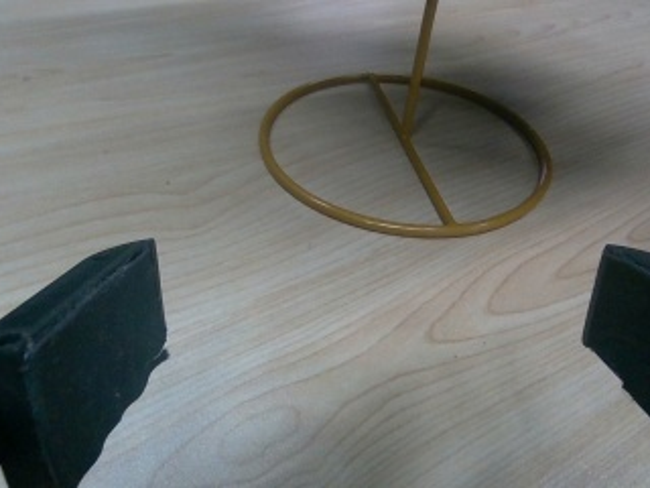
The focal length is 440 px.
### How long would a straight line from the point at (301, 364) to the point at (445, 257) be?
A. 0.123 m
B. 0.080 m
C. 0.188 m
B

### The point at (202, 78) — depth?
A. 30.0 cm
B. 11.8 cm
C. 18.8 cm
A

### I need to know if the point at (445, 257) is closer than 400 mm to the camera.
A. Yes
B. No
A

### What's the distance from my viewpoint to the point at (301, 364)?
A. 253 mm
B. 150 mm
B

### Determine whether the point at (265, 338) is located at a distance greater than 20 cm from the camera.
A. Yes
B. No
B

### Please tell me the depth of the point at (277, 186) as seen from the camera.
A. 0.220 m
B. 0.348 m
A

